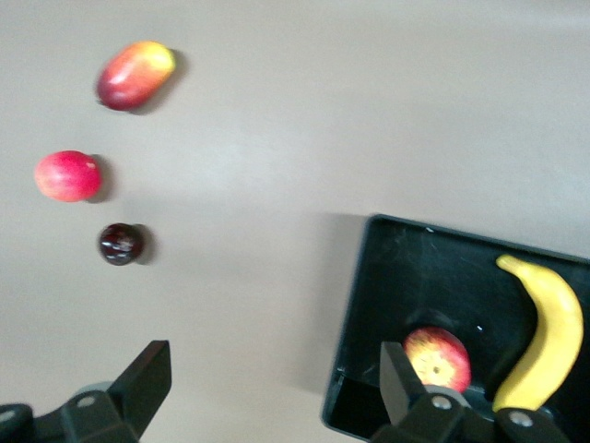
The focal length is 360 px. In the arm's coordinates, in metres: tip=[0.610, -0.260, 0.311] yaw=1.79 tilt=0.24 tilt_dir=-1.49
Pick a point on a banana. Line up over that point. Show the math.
Banana: pixel (544, 366)
Spot straight below the gripper: (346, 259)
Error right in the picture ~ 0.222 m
Error up in the picture ~ -0.112 m
Picture right, in the arm's axes = (cos(yaw), sin(yaw)) = (cos(1.79), sin(1.79)) = (-0.217, 0.976)
Picture up, in the arm's axes = (-sin(yaw), cos(yaw)) = (-0.976, -0.217)
Move = error right * picture right + error up * picture up = 0.222 * (-0.217, 0.976) + (-0.112) * (-0.976, -0.217) = (0.061, 0.241) m
Target = tip + move = (0.610, -0.260) + (0.061, 0.241) = (0.671, -0.019) m
Length of the move = sqrt(0.061**2 + 0.241**2) = 0.249 m
Lined up to begin with (within 0.02 m)? 0.249 >= 0.02, so no
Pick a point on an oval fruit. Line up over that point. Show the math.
Oval fruit: pixel (134, 74)
Spot straight below the gripper: (346, 259)
Error right in the picture ~ -0.269 m
Error up in the picture ~ 0.246 m
Picture right, in the arm's axes = (cos(yaw), sin(yaw)) = (cos(1.79), sin(1.79)) = (-0.217, 0.976)
Picture up, in the arm's axes = (-sin(yaw), cos(yaw)) = (-0.976, -0.217)
Move = error right * picture right + error up * picture up = -0.269 * (-0.217, 0.976) + 0.246 * (-0.976, -0.217) = (-0.182, -0.316) m
Target = tip + move = (0.610, -0.260) + (-0.182, -0.316) = (0.428, -0.576) m
Length of the move = sqrt((-0.182)**2 + (-0.316)**2) = 0.365 m
Lined up to begin with (within 0.02 m)? 0.365 >= 0.02, so no
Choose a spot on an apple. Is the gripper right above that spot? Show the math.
Apple: pixel (437, 354)
Spot straight below the gripper: (346, 259)
Error right in the picture ~ 0.105 m
Error up in the picture ~ -0.095 m
Picture right, in the arm's axes = (cos(yaw), sin(yaw)) = (cos(1.79), sin(1.79)) = (-0.217, 0.976)
Picture up, in the arm's axes = (-sin(yaw), cos(yaw)) = (-0.976, -0.217)
Move = error right * picture right + error up * picture up = 0.105 * (-0.217, 0.976) + (-0.095) * (-0.976, -0.217) = (0.070, 0.123) m
Target = tip + move = (0.610, -0.260) + (0.070, 0.123) = (0.680, -0.137) m
Length of the move = sqrt(0.070**2 + 0.123**2) = 0.142 m
Lined up (within 0.02 m)? 0.142 >= 0.02, so no
